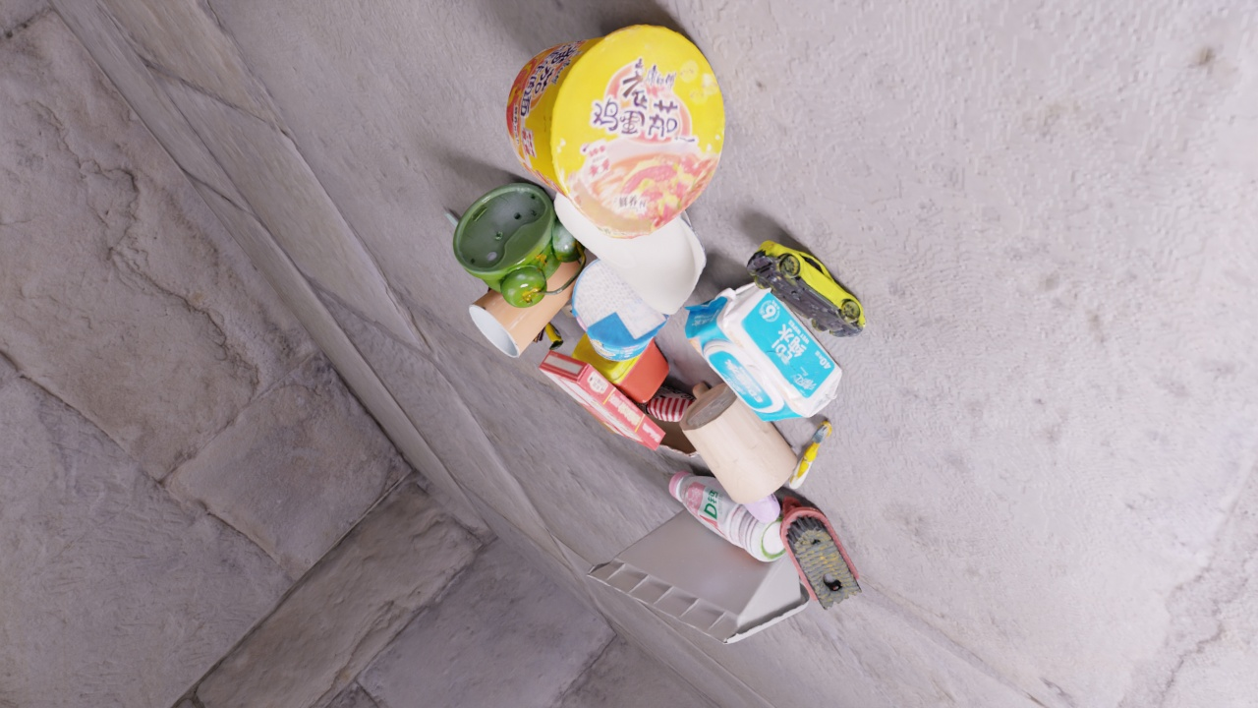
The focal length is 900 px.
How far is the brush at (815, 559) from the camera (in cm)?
106.3
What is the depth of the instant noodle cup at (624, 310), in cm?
93.1
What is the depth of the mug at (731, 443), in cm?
97.2
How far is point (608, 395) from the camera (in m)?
0.996
